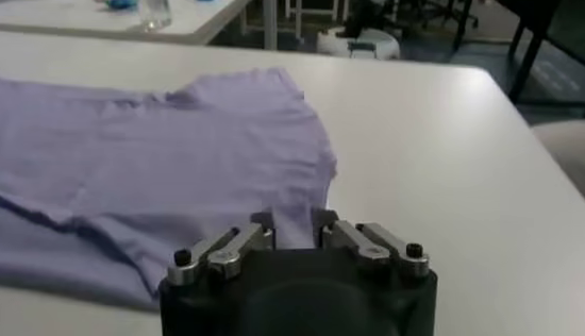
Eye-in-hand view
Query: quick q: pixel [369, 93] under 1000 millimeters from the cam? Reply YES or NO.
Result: YES
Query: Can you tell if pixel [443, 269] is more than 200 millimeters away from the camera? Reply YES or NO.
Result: YES
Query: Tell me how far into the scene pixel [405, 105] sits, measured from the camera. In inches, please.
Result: Looking through the camera, pixel [405, 105] is about 20.1 inches away.
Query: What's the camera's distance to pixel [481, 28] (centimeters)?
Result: Pixel [481, 28] is at a depth of 350.6 centimeters.
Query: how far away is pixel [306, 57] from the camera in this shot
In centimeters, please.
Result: From the lens, pixel [306, 57] is about 64.0 centimeters away.
